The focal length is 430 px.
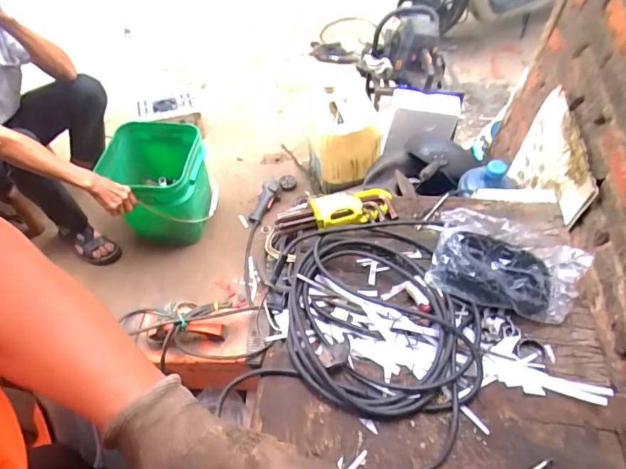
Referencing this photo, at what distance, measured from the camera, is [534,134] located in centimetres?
121.8

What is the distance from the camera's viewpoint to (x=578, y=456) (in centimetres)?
45.7

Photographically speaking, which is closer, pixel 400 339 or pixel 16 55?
pixel 400 339

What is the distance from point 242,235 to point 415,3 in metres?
1.021

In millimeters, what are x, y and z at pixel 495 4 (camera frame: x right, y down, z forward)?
(871, -1097, 2093)

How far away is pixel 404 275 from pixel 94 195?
1.066 meters

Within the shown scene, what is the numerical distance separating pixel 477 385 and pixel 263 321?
69.3cm

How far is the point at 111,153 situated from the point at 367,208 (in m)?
1.242

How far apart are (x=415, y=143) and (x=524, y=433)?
1.113m

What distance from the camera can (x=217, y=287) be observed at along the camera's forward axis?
1511mm

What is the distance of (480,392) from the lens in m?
0.483

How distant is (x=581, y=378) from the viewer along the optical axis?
50.2cm

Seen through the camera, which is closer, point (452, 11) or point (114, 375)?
point (114, 375)

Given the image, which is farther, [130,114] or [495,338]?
[130,114]

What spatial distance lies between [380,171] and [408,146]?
12.4cm

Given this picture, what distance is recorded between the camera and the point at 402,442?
46.5 centimetres

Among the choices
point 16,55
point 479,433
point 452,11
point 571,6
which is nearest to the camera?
point 479,433

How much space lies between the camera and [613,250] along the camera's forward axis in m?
0.884

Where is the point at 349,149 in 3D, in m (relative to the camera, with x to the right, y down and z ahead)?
(0.117, -0.275, 1.402)

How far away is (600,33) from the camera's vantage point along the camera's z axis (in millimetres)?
946

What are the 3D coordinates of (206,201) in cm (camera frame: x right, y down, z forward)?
(-39.5, -12.4, 160.9)

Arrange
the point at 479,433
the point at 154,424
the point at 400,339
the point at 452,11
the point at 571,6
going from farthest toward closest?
the point at 452,11, the point at 571,6, the point at 400,339, the point at 479,433, the point at 154,424

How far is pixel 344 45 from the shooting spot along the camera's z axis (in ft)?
7.994
